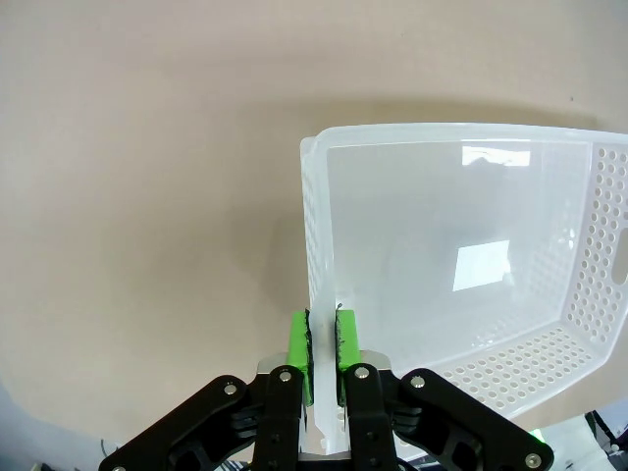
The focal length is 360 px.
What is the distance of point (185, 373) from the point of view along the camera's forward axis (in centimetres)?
31.6

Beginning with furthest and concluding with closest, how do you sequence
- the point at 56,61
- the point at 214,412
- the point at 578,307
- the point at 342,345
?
1. the point at 578,307
2. the point at 56,61
3. the point at 342,345
4. the point at 214,412

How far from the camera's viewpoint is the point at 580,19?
19.8cm

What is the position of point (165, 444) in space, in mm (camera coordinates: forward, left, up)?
(77, 39, -53)

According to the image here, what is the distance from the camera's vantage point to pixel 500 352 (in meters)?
0.276

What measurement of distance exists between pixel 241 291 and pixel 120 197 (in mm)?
125

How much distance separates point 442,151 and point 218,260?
7.24 inches

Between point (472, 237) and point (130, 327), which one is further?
point (130, 327)

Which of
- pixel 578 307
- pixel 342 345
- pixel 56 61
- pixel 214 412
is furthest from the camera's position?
pixel 578 307

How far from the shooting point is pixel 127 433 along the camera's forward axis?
0.357 metres

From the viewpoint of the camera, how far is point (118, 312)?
289mm

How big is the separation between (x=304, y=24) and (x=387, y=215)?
0.465ft

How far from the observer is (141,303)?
0.286 meters

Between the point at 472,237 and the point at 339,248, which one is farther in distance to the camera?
the point at 472,237

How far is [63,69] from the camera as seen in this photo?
0.683ft

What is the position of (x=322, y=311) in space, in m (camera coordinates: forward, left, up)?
(0.147, -0.004, -0.030)

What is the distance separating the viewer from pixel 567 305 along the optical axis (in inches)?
11.15

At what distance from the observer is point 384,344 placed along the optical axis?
0.868 ft

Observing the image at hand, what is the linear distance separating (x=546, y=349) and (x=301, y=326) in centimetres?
25.8

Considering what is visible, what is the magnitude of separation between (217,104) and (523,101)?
230 mm

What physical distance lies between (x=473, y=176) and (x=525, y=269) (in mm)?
104

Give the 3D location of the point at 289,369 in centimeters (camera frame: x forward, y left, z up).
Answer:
(11.1, 0.8, -4.2)

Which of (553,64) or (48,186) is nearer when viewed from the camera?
(553,64)
